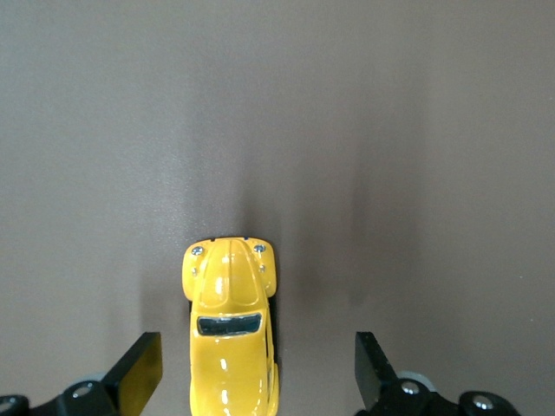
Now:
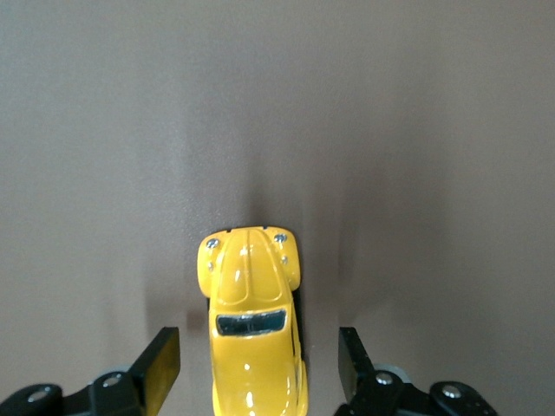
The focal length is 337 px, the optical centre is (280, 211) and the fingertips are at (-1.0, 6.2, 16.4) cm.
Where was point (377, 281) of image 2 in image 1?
[348, 289]
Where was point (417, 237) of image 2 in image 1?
[387, 249]
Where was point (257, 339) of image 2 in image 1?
[234, 339]
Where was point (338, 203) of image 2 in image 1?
[315, 218]
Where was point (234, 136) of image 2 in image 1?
[222, 154]
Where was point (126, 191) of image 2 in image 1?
[118, 199]
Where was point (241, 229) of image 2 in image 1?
[224, 238]
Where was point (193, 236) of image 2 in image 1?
[180, 243]
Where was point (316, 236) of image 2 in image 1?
[293, 247]
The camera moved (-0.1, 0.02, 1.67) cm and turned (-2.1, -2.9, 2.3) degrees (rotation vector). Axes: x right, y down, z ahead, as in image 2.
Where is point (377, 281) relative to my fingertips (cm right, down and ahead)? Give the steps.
Match in image 1: (348, 289)
Lens distortion: small
Corrected for the turn = (348, 289) rotated by (2.1, 2.9, -2.3) degrees = (368, 274)
Disparity in x = 368 − 377 = -9 px, too small to triangulate
Estimated depth ≈ 17.4 cm
Right of the camera = (x − centre x) × depth / focal length = (377 − 280) × 17.4 / 337 = 5.0 cm
Down from the camera = (y − centre y) × depth / focal length = (281 − 211) × 17.4 / 337 = 3.6 cm
From the fingertips = (right, down, depth) − fingertips = (5.0, 3.6, 17.4) − (-1.0, 6.2, 16.4) = (6.0, -2.6, 1.0) cm
If I closed now, would that point be between the fingertips? no
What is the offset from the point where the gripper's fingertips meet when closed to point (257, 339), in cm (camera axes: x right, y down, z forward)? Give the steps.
Match in image 1: (234, 339)
Lens distortion: small
Corrected for the turn = (234, 339) rotated by (2.1, 2.9, -2.3) degrees = (257, 326)
Disparity in y = 326 − 339 = -13 px
Pixels from centre = 326 − 211 = 115 px
Depth = (focal length × move down − pixels from centre × move ahead) / disparity = (337 × 0.02 − 115 × 1.67) / (-13) = (6.74 − 192.05) / (-13) = -185.31 / (-13) = 14.3 cm
Right of the camera = (x − centre x) × depth / focal length = (257 − 280) × 14.3 / 337 = -1.0 cm
Down from the camera = (y − centre y) × depth / focal length = (339 − 211) × 14.3 / 337 = 5.4 cm
From the fingertips = (right, down, depth) − fingertips = (-1.0, 5.4, 14.3) − (-1.0, 6.2, 16.4) = (0.0, -0.8, -2.1) cm
If I closed now, would that point be between the fingertips? maybe
